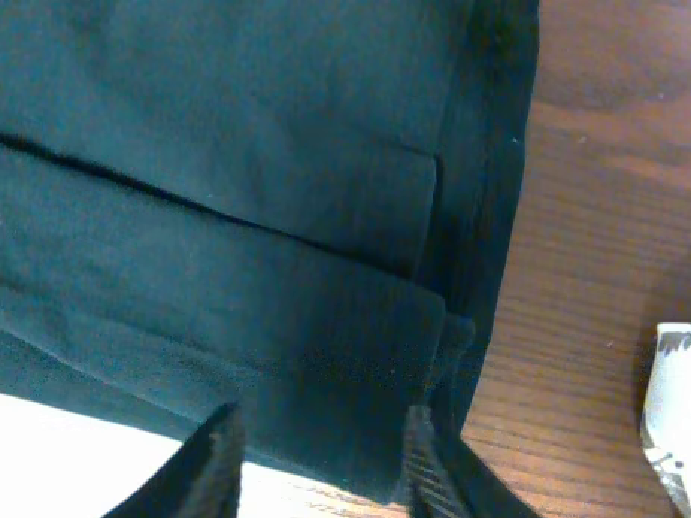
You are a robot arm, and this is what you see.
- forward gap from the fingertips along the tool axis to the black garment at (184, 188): 2.6 in
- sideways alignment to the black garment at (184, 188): Left by 1.6 in
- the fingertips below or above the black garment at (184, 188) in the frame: Below
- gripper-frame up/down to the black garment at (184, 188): Up by 1.3 in
